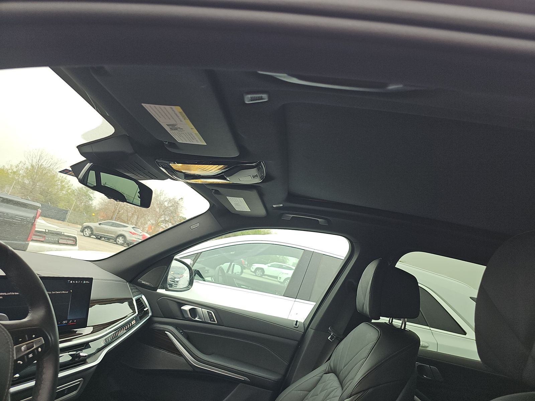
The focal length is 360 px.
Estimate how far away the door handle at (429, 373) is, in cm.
154.5
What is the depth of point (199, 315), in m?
1.663
